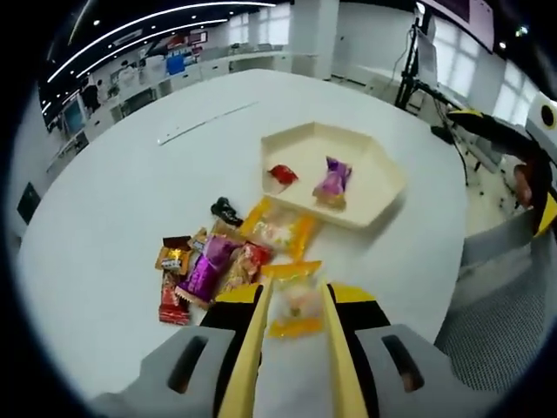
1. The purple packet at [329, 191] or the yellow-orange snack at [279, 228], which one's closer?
Between the yellow-orange snack at [279, 228] and the purple packet at [329, 191], the one that comes first in depth is the yellow-orange snack.
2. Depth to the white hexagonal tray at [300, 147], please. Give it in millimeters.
From the viewpoint of this photo, the white hexagonal tray at [300, 147] is 302 mm away.
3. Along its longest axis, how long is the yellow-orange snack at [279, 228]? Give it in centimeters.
Measured along its longest side, the yellow-orange snack at [279, 228] is about 6.9 cm.
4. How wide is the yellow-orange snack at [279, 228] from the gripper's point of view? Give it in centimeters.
The yellow-orange snack at [279, 228] has a width of 4.3 cm.
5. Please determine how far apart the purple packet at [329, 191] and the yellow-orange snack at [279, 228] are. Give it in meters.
A string stretched from the purple packet at [329, 191] to the yellow-orange snack at [279, 228] would measure 0.077 m.
